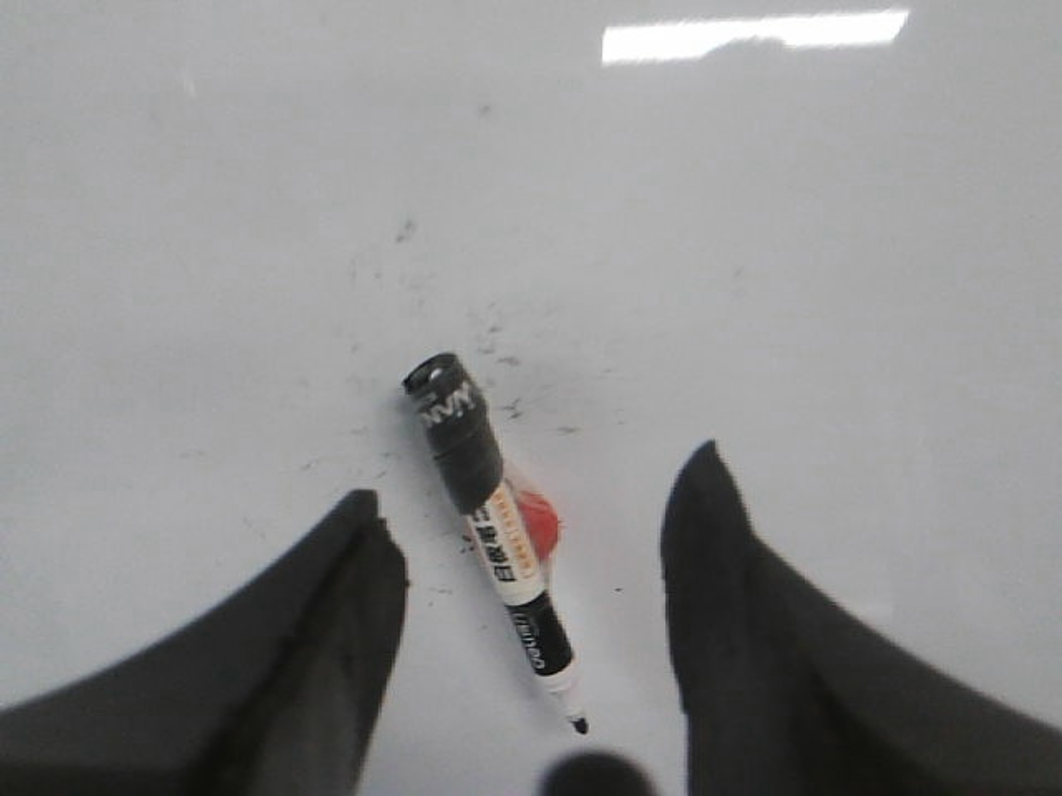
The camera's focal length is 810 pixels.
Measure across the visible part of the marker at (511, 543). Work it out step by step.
Physical span ≈ 1.7 cm
Edge pixels: (479, 557), (529, 536)
Apparent span = sqrt((529 - 479)^2 + (557 - 536)^2) = 54 px
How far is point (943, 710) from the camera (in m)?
0.067
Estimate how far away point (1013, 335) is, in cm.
24.6
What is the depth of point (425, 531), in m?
0.274
